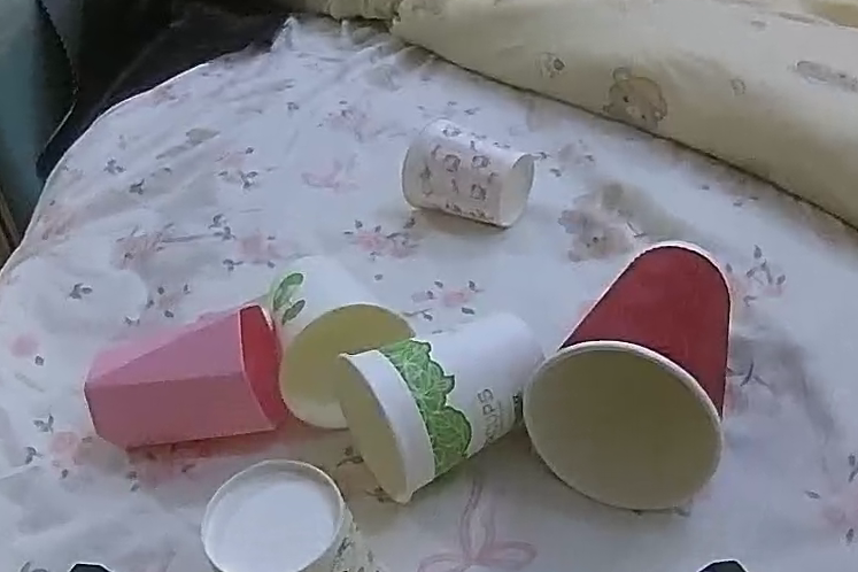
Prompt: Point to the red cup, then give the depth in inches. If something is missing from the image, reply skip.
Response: (636, 376), 10.5 inches

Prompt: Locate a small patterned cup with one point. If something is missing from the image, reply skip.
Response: (469, 174)

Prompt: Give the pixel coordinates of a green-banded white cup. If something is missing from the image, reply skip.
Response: (441, 399)

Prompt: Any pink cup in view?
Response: Yes

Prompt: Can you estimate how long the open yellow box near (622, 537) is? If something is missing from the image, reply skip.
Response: skip

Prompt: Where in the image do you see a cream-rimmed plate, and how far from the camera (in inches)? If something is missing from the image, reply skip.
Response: skip

